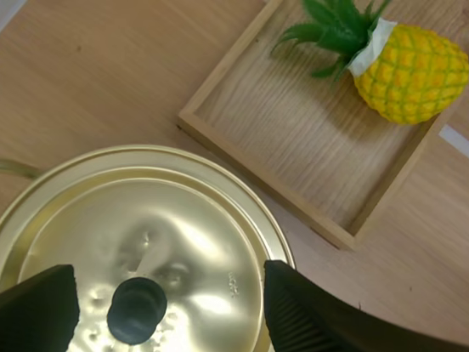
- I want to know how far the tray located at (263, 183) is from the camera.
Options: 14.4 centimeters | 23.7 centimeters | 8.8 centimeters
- 23.7 centimeters
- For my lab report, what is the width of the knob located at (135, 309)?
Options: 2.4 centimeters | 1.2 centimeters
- 2.4 centimeters
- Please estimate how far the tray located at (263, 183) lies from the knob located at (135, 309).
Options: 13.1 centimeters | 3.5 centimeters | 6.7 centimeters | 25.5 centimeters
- 13.1 centimeters
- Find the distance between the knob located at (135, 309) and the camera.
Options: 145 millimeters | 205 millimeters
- 145 millimeters
